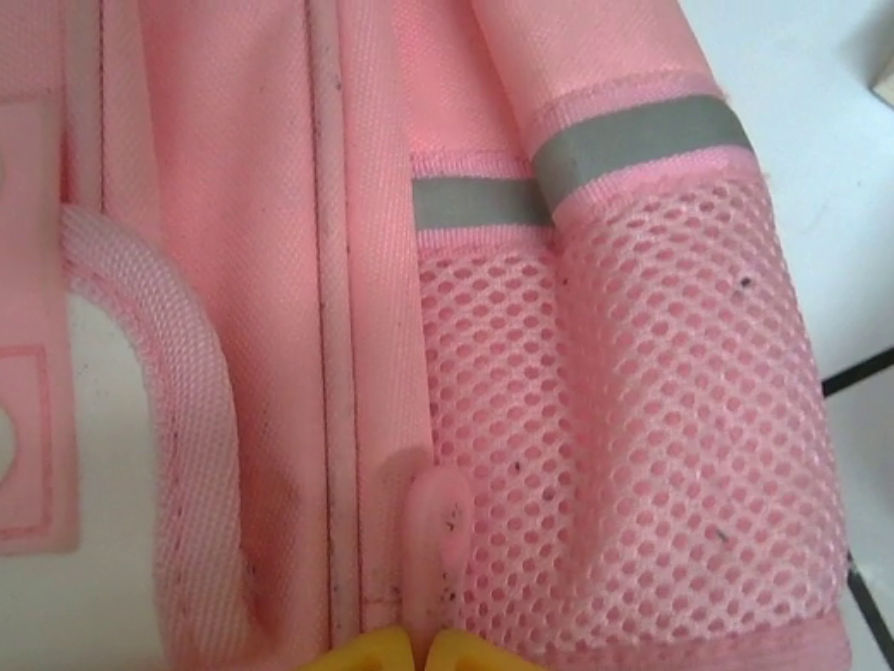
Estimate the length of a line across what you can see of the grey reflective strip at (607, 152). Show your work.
True span ~ 3.1 cm
Opposite edges: (537, 174), (733, 113)
Apparent span = sqrt((733 - 537)**2 + (174 - 113)**2) = 205 px
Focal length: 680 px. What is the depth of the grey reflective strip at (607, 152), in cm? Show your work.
Distance = focal length * true span / apparent span = 680 * 3.1 / 205 = 10.3 cm
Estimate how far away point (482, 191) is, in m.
0.11
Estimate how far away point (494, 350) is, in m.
0.11
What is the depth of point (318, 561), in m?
0.10
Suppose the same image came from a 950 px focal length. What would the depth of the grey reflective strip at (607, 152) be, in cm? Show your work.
Distance = focal length * true span / apparent span = 950 * 3.1 / 205 = 14.4 cm
